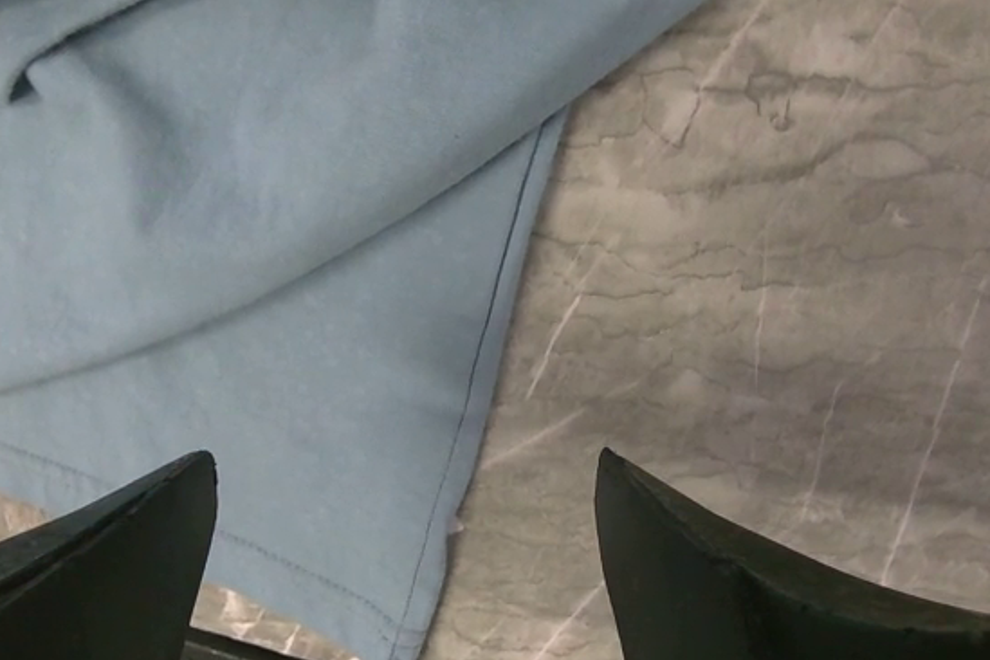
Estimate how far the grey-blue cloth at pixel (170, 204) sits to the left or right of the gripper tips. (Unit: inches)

Left: 2.7 inches

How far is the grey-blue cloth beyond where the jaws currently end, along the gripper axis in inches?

Around 3.3 inches

